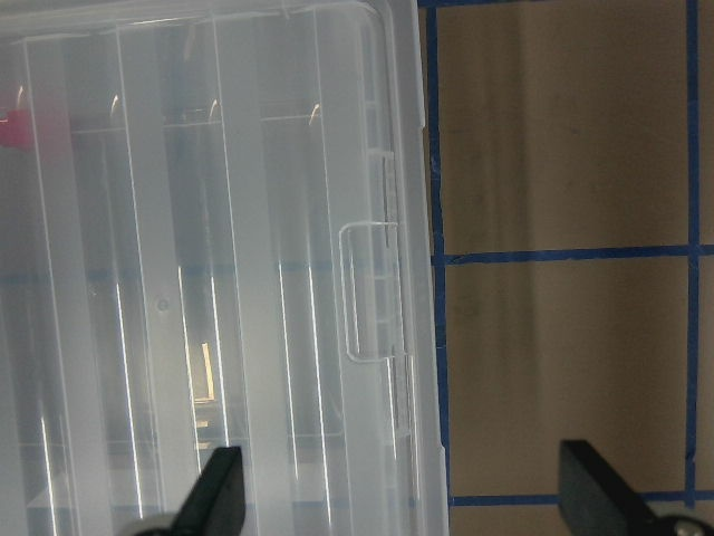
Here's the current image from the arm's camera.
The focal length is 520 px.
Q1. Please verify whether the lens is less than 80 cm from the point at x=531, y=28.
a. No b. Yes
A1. b

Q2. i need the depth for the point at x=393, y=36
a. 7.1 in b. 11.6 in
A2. b

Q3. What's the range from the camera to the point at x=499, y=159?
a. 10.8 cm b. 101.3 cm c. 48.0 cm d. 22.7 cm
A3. c

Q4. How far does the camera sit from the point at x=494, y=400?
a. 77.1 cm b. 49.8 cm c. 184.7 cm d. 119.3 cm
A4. b

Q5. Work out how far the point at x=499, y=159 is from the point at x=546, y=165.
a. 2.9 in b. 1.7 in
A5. b

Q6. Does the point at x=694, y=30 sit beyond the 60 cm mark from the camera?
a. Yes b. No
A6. b

